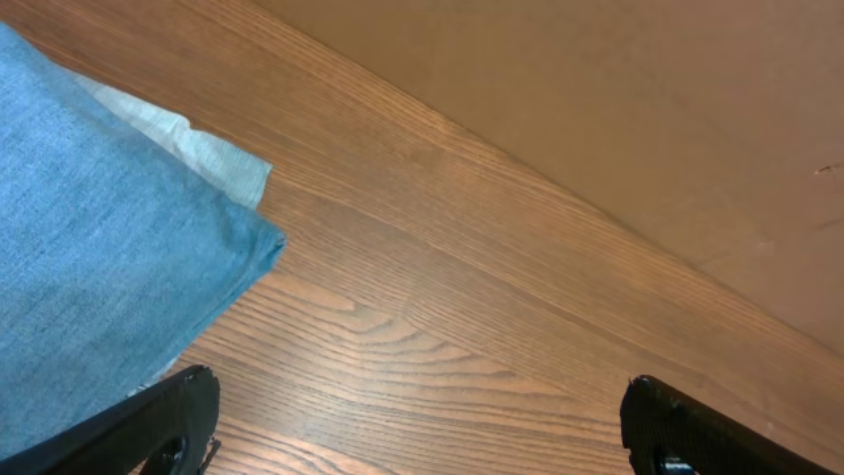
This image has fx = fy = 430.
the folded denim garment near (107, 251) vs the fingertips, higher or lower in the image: higher
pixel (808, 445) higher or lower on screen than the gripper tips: lower
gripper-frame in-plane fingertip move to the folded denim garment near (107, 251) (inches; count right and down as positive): [-8.0, 2.2]
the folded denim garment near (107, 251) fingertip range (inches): 10.7
